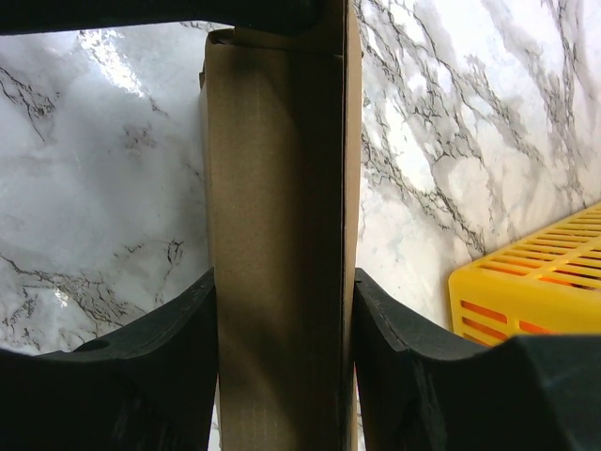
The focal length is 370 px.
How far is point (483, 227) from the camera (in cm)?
30.7
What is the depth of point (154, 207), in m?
0.191
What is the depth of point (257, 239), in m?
0.116
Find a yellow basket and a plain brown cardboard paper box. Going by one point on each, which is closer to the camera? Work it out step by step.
Yellow basket: pixel (537, 286), depth ≈ 22.1 cm
Plain brown cardboard paper box: pixel (283, 98), depth ≈ 10.6 cm
Compare the depths: 10.6 < 22.1
Closer to the camera: plain brown cardboard paper box
